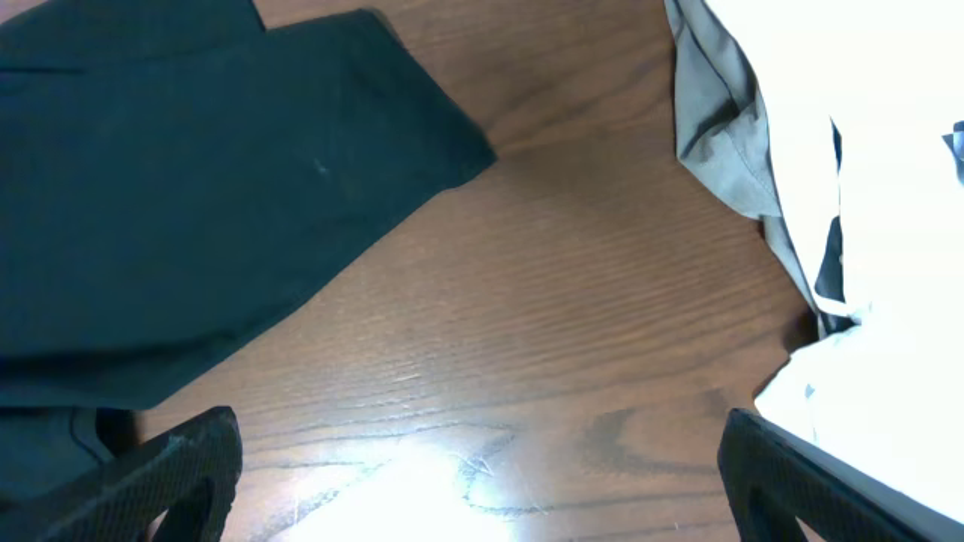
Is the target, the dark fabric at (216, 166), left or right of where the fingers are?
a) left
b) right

a

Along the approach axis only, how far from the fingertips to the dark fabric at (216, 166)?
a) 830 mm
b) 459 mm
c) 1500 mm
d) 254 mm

d

